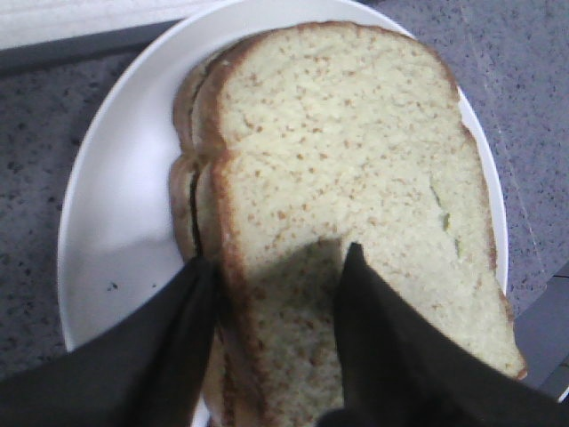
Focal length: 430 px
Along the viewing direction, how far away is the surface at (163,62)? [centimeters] 13.3 centimeters
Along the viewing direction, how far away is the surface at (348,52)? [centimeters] 13.7 centimeters
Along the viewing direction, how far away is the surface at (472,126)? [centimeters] 19.9 centimeters
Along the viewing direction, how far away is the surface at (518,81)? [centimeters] 25.4 centimeters
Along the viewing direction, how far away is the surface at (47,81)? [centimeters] 13.2 centimeters
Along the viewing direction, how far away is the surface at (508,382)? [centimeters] 6.9 centimeters
